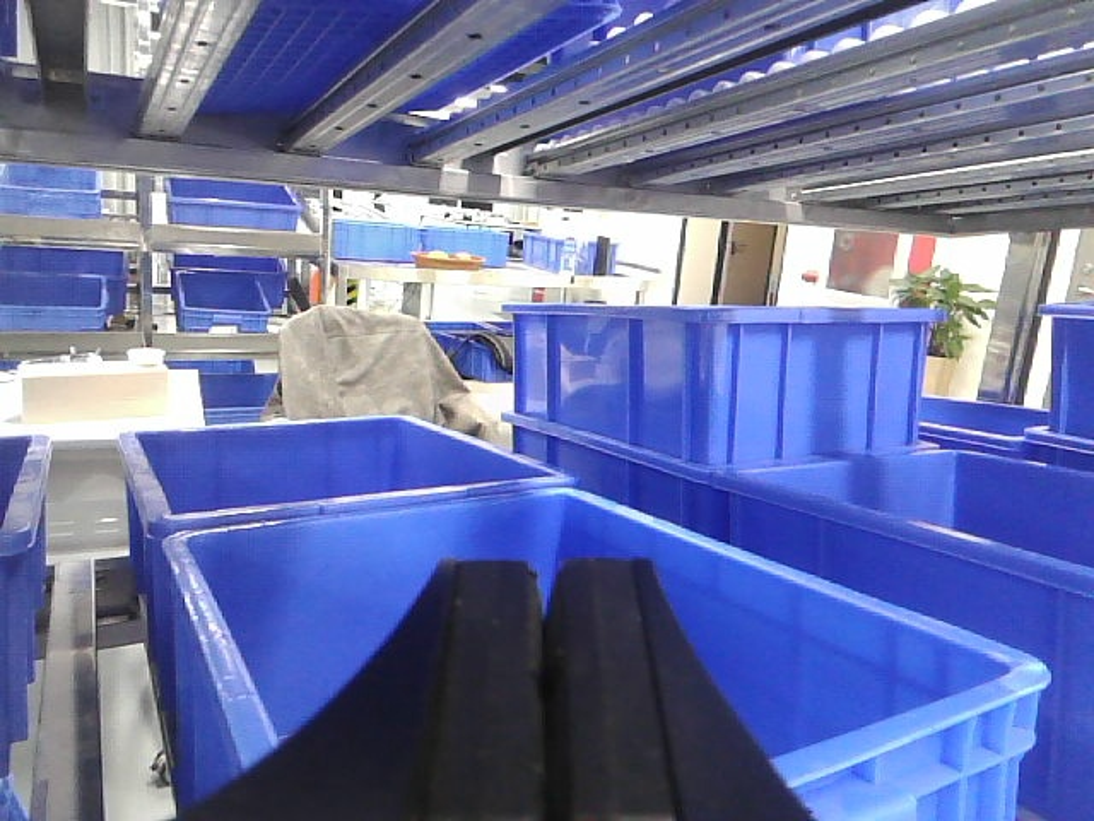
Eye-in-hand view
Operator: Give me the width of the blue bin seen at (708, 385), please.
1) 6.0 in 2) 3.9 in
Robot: 1)
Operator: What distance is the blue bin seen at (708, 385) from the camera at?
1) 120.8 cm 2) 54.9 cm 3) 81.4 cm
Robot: 3)
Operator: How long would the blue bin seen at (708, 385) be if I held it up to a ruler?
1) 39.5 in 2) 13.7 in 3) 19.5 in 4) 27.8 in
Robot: 3)
